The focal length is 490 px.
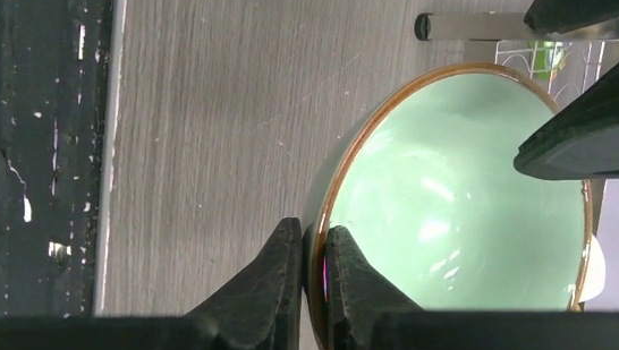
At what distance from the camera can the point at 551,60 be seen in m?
0.55

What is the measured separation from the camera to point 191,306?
33.1 cm

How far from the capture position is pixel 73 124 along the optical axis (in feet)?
0.85

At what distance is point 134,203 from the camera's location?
0.950 ft

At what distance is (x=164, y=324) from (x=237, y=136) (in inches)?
11.64

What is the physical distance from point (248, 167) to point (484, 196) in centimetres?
18.6

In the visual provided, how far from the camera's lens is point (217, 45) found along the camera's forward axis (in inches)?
11.87

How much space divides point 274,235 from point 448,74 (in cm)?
7.1

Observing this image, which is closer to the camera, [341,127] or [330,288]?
[330,288]

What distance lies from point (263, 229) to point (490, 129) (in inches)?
8.43

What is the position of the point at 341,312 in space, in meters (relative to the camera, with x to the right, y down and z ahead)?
(0.005, 0.022, 0.079)

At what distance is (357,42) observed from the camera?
37.6 cm

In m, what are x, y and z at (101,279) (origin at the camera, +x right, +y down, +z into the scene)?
(-0.120, 0.060, 0.287)

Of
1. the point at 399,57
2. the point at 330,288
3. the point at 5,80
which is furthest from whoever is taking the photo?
the point at 399,57

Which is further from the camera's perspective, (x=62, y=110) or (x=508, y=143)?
(x=62, y=110)

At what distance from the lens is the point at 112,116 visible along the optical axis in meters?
0.27

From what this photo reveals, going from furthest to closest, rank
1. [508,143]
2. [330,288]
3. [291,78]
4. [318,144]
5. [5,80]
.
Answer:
[318,144]
[291,78]
[5,80]
[508,143]
[330,288]

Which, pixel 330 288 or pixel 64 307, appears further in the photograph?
pixel 64 307

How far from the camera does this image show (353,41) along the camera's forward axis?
14.65 inches

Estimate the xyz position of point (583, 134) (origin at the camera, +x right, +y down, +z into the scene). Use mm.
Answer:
(71, -11, 124)

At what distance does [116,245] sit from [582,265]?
9.47 inches

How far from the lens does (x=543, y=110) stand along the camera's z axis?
0.539 ft

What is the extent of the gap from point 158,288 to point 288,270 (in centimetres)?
23.6
